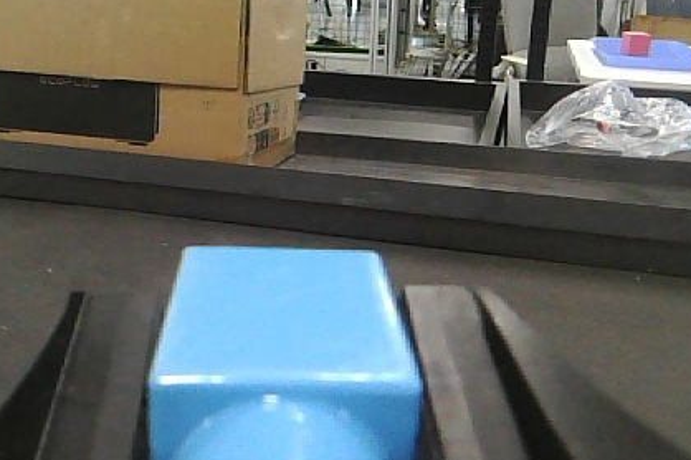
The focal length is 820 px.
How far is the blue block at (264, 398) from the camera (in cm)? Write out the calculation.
Physical size: about 2.8 cm
Edges: (147, 398), (422, 398)
Apparent size = 422 - 147 = 275 px
Depth = focal length * physical size / apparent size = 820 * 2.8 / 275 = 8.3 cm
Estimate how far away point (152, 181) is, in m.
0.986
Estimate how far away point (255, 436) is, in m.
0.079
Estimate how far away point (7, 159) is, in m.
1.036
